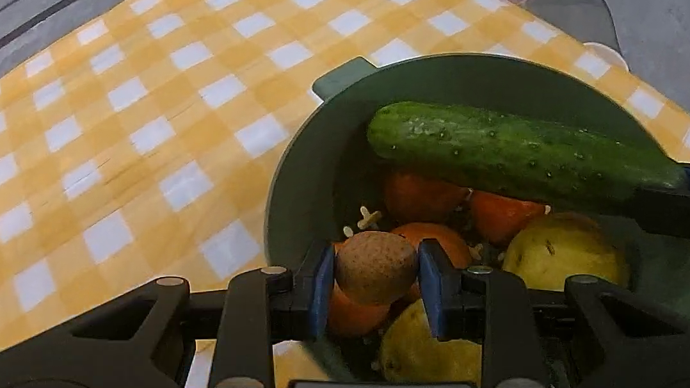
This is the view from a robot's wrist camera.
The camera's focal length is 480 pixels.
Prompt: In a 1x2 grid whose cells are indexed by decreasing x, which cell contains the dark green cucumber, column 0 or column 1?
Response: column 0

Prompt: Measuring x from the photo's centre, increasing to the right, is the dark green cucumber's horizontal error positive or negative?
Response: positive

